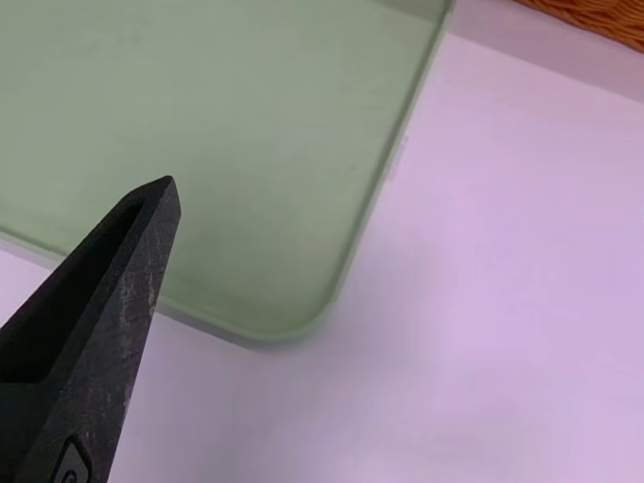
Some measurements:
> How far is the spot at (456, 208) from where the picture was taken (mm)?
330mm.
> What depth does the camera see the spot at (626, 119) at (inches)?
14.0in.
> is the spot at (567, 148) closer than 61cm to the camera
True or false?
True.
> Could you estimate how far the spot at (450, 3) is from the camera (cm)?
37.3cm.
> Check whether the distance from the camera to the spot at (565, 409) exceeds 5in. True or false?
True.
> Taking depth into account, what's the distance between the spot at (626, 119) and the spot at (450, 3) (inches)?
5.1in.
